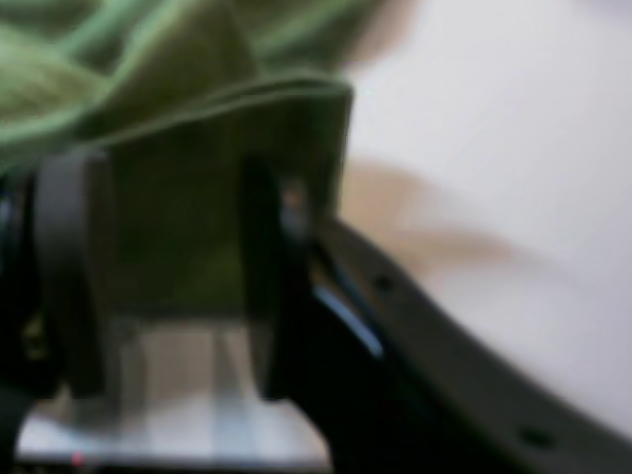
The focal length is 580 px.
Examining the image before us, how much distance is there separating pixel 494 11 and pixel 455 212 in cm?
5.2

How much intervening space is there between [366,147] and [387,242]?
0.025 m

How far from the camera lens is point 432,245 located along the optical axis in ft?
0.492

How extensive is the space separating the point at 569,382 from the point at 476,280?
0.093 feet

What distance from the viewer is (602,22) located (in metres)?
0.157

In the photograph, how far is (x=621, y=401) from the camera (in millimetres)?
141

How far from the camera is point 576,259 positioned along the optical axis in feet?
0.484

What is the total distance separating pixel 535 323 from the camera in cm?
14.5

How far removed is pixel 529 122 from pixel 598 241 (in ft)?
0.102

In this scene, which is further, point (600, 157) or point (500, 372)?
point (600, 157)

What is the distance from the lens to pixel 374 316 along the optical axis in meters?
0.077

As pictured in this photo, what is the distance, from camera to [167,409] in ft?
0.454

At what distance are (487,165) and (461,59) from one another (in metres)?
0.028

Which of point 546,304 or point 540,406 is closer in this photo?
point 540,406

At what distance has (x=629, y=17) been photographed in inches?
6.15

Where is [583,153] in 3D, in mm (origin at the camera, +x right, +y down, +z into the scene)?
(59, -19, 152)

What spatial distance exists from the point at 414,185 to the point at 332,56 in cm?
4.0

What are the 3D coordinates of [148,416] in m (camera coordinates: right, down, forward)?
(-0.041, 0.045, 0.138)

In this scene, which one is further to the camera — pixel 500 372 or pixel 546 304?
pixel 546 304

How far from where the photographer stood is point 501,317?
14.6 cm

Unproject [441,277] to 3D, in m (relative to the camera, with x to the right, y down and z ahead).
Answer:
(0.028, 0.010, 0.148)
